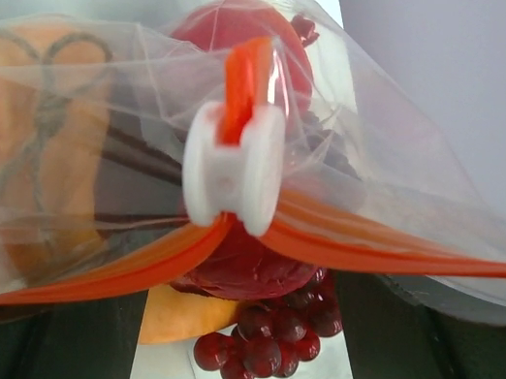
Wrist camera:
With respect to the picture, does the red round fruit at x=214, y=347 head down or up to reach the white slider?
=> up
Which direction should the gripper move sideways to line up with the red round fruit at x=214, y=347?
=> left
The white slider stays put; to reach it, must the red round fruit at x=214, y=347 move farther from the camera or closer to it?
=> closer
